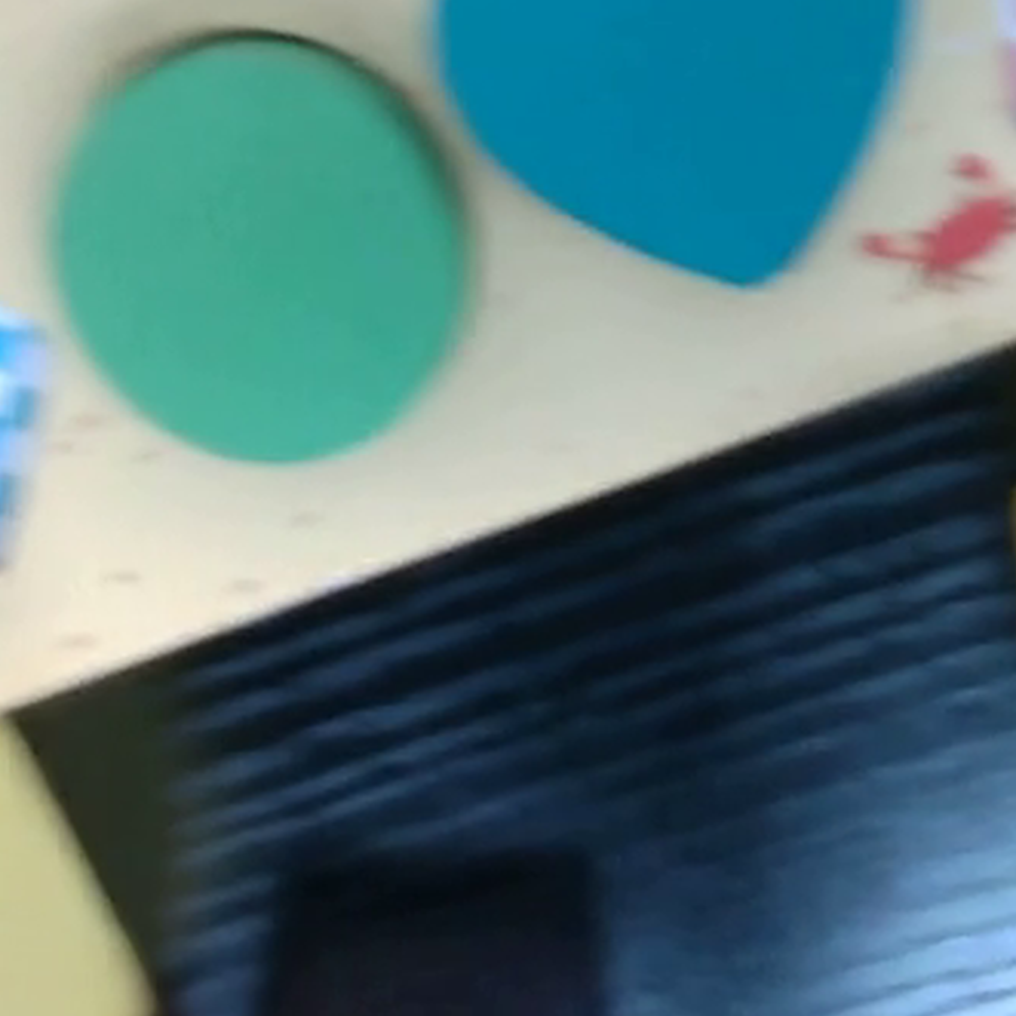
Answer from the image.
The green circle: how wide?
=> The green circle: about 0.033 metres.
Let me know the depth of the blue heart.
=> I'd estimate 0.139 metres.
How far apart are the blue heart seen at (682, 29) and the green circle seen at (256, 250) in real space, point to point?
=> 0.038 metres or so.
